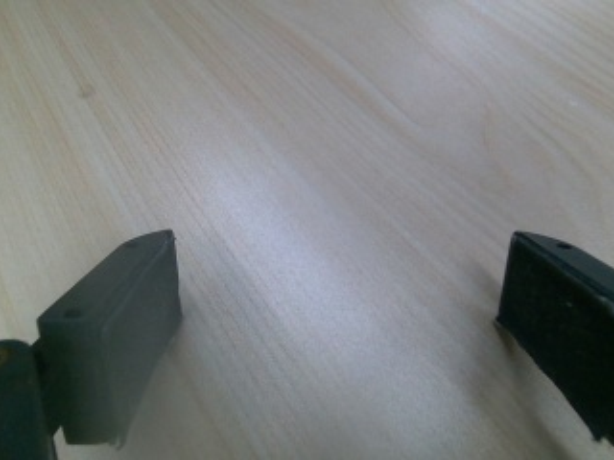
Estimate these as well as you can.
**Say how far point x=382, y=380 is from point x=532, y=20. [millimetres]**
148

**is point x=367, y=236 behind point x=607, y=299 depth-wise**
yes

**Give me the depth of point x=532, y=20. [millimetres]**
159

**Which of these is closer to the viewer: point x=484, y=436 or point x=519, y=152?**
point x=484, y=436

**Let me know the depth of point x=382, y=380. [millimetres]**
97

